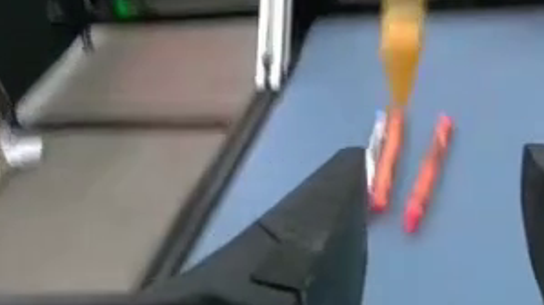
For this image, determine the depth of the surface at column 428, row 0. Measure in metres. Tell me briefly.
0.488 m, roughly.
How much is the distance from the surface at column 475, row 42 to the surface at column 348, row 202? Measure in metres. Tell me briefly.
Somewhere around 0.390 m.
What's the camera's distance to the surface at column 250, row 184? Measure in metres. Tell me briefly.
Somewhere near 0.371 m.
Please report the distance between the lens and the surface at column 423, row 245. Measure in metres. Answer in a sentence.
Its depth is about 0.296 m.
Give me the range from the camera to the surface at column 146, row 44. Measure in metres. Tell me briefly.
Depth: 2.363 m.
